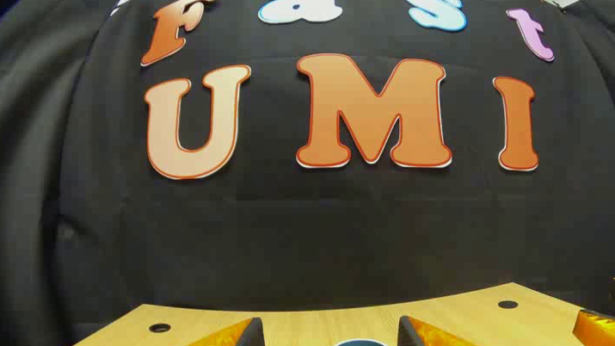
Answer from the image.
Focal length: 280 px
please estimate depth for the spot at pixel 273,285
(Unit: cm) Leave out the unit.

62.4

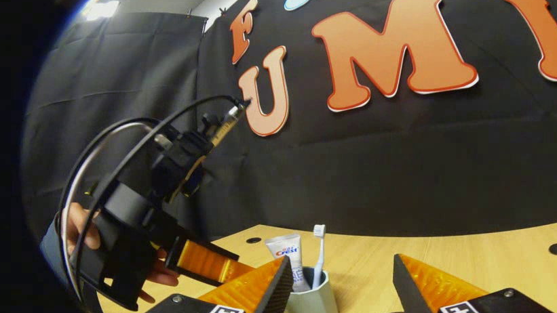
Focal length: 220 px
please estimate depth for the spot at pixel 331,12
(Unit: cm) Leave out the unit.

44.5

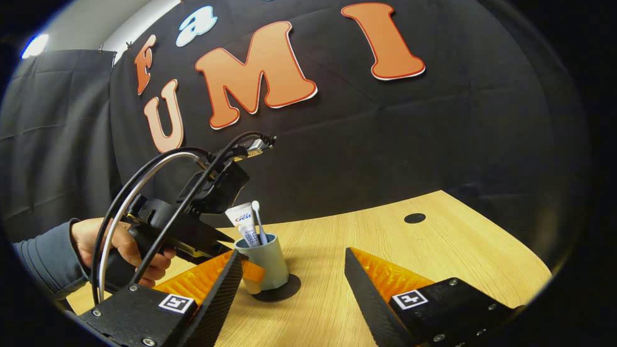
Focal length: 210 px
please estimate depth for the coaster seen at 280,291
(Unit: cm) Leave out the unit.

26.3

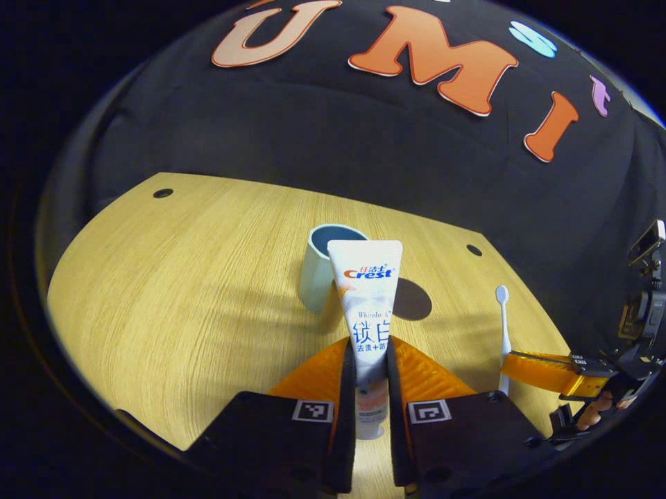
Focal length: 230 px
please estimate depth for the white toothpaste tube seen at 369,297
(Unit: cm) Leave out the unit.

11.8

